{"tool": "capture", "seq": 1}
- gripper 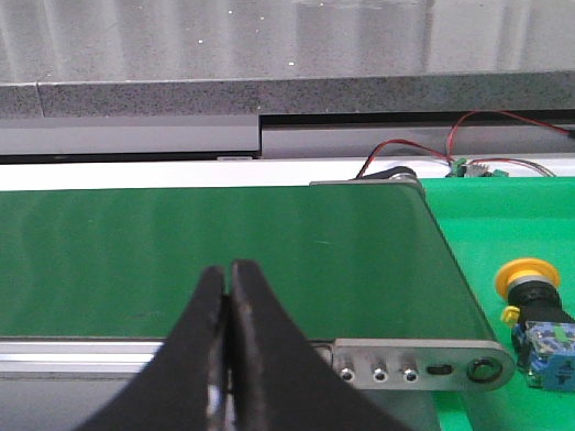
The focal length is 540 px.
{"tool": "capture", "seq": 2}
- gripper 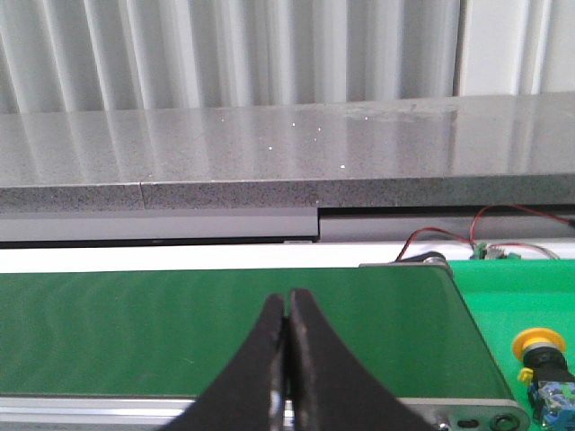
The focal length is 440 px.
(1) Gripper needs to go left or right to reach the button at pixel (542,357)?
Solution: Right
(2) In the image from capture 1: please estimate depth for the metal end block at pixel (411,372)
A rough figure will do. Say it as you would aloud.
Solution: Twenty-five centimetres
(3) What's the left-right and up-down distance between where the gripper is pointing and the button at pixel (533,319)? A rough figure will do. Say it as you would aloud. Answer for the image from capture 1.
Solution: Seventeen centimetres to the right, thirteen centimetres down
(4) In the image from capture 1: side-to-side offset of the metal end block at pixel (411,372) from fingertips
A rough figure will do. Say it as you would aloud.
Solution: Eight centimetres to the right
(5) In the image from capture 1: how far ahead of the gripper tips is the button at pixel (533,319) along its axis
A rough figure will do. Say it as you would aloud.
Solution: Seventeen centimetres
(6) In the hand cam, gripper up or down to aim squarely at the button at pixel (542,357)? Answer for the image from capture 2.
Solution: Down
